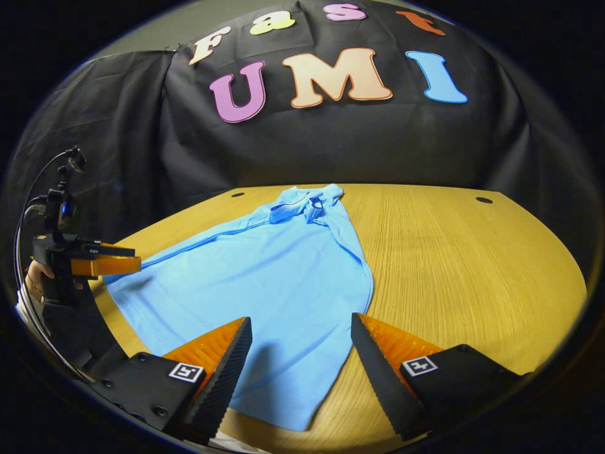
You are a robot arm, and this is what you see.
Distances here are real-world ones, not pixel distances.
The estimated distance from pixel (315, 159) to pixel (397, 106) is 38 cm.
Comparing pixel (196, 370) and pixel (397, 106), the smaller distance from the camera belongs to pixel (196, 370).
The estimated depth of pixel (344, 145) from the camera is 65 cm.
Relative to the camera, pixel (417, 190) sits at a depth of 54 cm.
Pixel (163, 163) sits 84 cm from the camera.
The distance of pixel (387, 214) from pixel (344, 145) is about 40 cm.
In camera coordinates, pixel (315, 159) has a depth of 70 cm.
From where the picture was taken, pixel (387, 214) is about 38 cm away.
